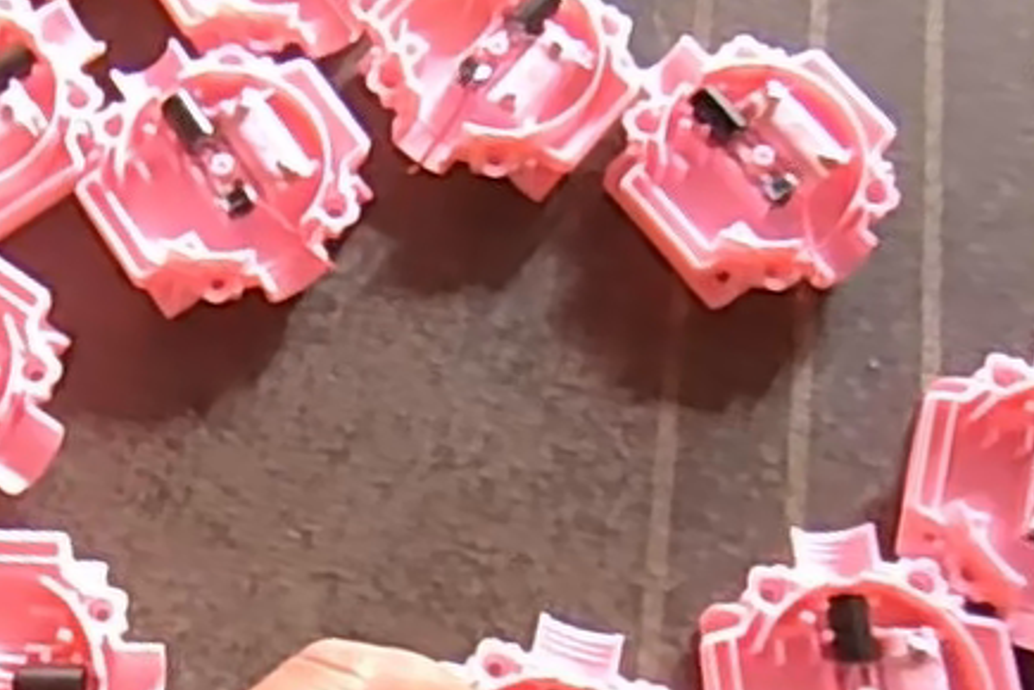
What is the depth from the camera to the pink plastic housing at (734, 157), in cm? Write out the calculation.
Opposite edges: (604, 175), (896, 175)
Physical span parallel to the image plane ≈ 5.8 cm
Apparent span = 896 − 604 = 292 px
Focal length ≈ 1480 px
Depth = focal length × physical span / apparent span = 1480 × 5.8 / 292 = 29.4 cm
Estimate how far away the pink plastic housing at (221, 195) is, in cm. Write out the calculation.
Opposite edges: (75, 190), (369, 190)
Physical span parallel to the image plane ≈ 5.7 cm
Apparent span = 369 − 75 = 294 px
Depth = focal length × physical span / apparent span = 1480 × 5.7 / 294 = 28.7 cm
